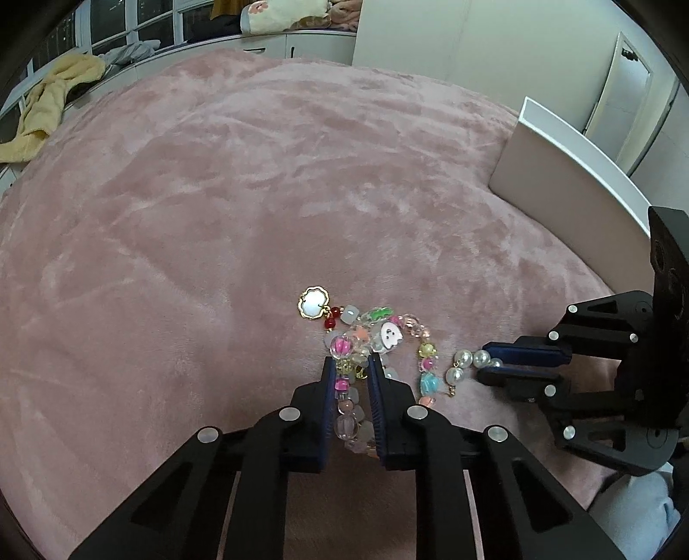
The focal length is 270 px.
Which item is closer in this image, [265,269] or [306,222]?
[265,269]

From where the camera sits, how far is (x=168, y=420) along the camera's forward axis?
9.7 cm

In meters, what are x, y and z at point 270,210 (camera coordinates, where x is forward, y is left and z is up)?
(0.167, 0.052, 0.058)

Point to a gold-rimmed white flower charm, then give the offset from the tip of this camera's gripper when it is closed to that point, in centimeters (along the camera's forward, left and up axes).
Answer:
[313, 303], offset (1.2, 1.8, 3.1)

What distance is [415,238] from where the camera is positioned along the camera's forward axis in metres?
0.177

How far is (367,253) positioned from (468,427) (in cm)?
12.1

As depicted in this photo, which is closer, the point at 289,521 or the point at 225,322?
the point at 289,521

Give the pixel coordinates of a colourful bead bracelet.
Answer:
[387,340]

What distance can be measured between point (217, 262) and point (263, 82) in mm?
334

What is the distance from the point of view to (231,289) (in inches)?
5.42

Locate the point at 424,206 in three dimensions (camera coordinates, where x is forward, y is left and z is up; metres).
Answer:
(0.195, -0.062, 0.071)

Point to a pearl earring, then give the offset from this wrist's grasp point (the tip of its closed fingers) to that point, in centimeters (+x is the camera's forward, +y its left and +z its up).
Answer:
(463, 362), offset (1.1, -6.9, -0.4)

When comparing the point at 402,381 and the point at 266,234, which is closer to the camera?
the point at 402,381

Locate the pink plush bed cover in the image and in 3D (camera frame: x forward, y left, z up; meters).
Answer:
[215,215], at (0.155, 0.088, 0.054)

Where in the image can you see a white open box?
[560,172]

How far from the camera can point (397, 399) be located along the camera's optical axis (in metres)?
0.088

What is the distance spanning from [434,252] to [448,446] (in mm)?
138

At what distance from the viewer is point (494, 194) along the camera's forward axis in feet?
0.806

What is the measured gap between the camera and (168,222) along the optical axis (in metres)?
0.142

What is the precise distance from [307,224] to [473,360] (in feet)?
0.445

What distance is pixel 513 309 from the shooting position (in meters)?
0.164

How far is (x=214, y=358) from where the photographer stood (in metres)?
0.119
